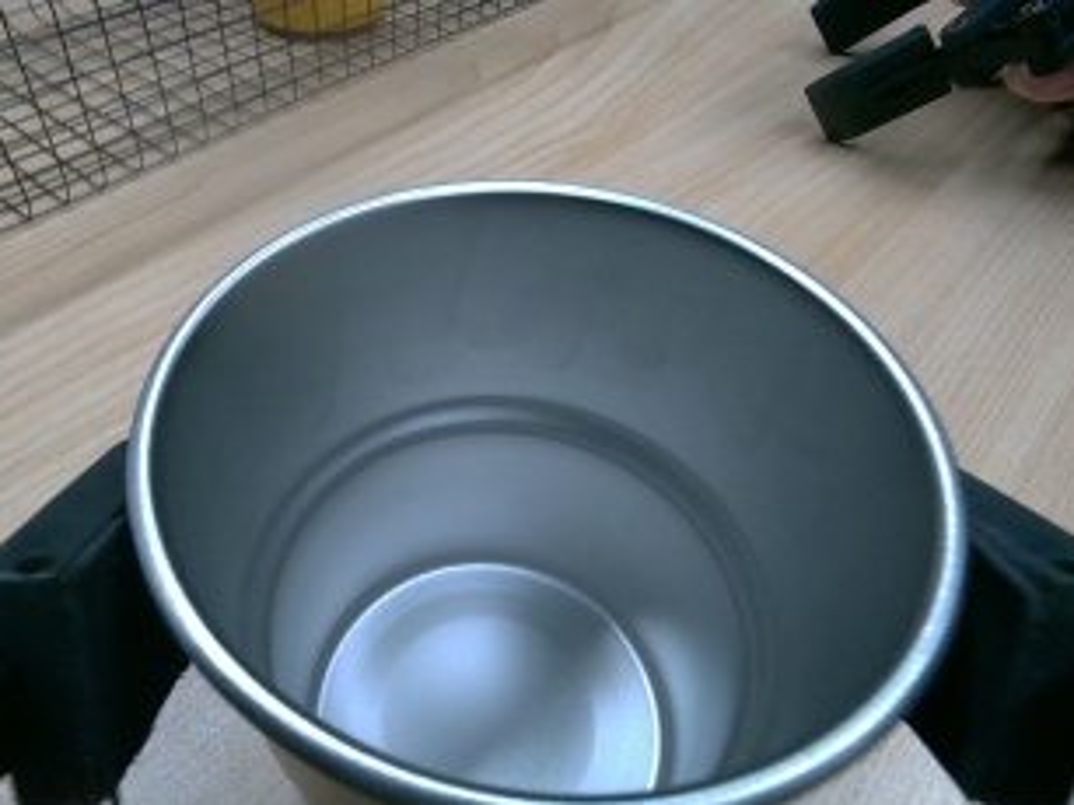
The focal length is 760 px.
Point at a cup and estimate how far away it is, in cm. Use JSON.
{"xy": [543, 509], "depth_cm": 11.7}
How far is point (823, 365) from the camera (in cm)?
8.0
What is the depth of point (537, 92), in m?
0.299
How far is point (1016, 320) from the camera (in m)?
0.214
